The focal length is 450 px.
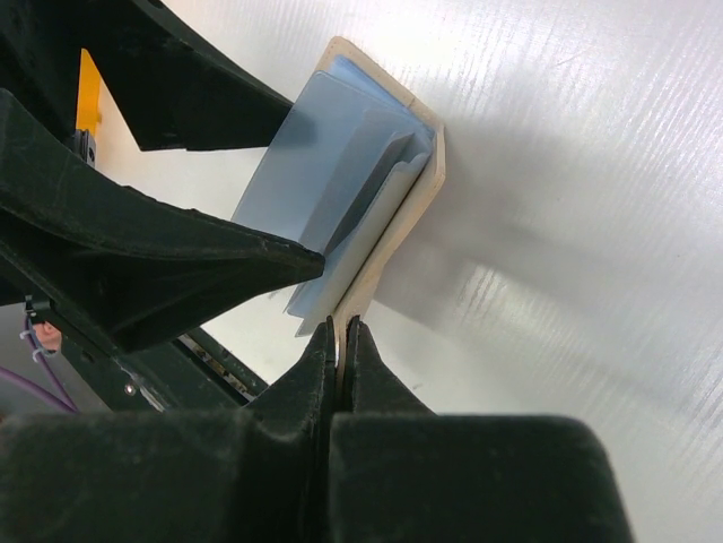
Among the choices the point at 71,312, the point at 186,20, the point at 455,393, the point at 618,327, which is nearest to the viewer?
the point at 71,312

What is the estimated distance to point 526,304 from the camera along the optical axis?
199 mm

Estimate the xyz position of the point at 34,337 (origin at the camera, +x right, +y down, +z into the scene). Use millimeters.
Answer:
(-384, 74, 509)

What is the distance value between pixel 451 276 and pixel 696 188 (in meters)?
0.10

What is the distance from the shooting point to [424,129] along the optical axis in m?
0.20

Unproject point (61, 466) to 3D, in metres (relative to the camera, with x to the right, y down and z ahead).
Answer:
(-0.022, 0.014, 0.032)

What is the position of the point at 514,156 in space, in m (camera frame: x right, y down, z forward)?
(0.065, -0.051, 0.192)

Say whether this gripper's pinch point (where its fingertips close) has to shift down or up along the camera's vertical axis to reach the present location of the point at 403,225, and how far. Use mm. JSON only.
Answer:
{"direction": "up", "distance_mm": 36}

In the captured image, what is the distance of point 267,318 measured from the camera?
11.56 inches

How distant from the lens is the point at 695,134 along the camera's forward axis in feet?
0.51

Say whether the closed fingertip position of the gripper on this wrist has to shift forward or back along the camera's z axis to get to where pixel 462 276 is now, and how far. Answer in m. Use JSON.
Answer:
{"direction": "forward", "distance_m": 0.065}

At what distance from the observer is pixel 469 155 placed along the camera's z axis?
0.20 metres

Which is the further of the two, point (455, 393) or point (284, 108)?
point (455, 393)

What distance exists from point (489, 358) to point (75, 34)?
0.21 meters

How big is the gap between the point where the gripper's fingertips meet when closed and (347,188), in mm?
67

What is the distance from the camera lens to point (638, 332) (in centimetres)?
17.6

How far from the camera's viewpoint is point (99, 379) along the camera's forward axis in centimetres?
44.2

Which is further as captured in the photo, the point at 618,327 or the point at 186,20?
the point at 186,20

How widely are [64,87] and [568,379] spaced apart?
0.726 feet

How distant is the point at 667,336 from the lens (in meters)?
0.17

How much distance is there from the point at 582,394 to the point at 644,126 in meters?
0.11

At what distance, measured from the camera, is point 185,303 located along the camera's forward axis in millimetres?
159

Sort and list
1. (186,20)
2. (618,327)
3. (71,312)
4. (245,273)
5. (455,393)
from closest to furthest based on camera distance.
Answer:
(71,312), (245,273), (618,327), (455,393), (186,20)

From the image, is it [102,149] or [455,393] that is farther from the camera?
[102,149]

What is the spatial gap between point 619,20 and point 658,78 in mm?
26

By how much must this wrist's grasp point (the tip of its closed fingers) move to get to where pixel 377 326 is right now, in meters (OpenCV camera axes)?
(0.013, 0.009, 0.096)

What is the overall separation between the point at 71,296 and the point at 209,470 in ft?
0.35
